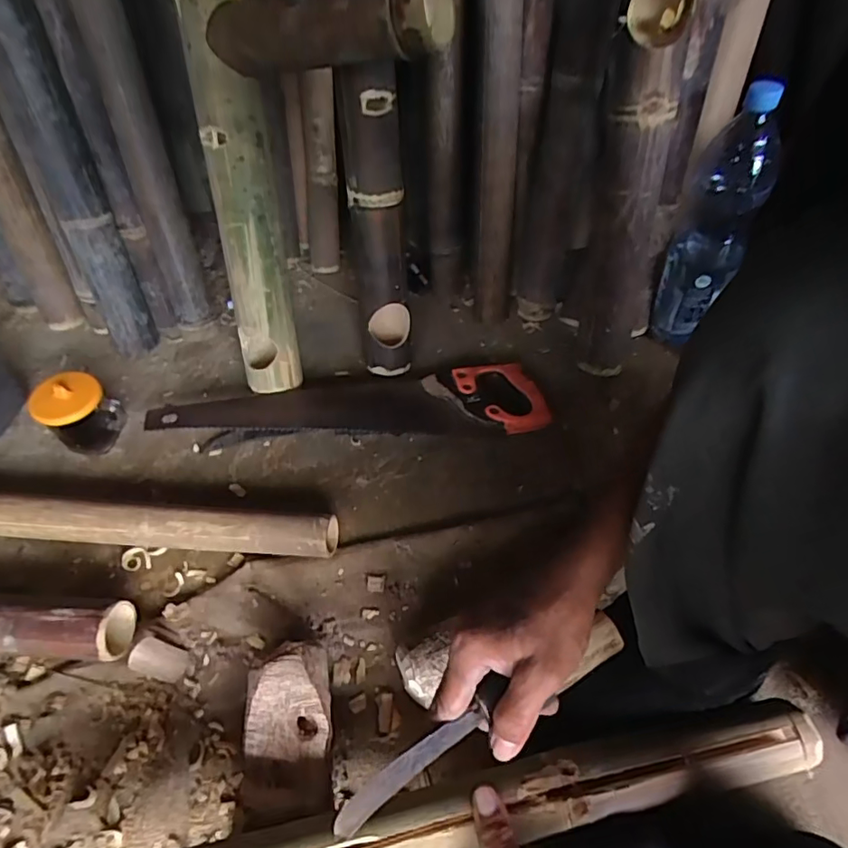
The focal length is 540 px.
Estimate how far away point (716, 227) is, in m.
0.642
